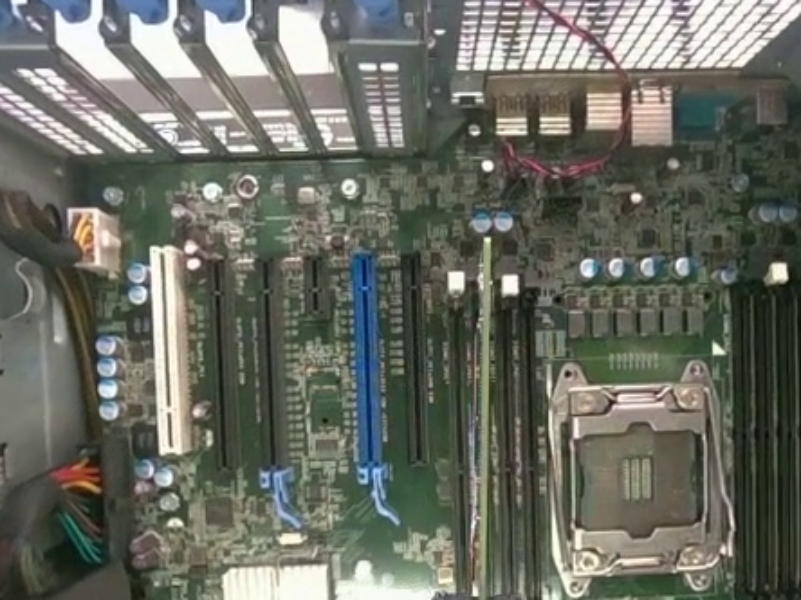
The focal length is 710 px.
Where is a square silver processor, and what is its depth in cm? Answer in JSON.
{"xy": [635, 449], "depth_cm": 31.0}
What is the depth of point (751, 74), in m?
0.275
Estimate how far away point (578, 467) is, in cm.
30.9
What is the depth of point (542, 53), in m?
0.252
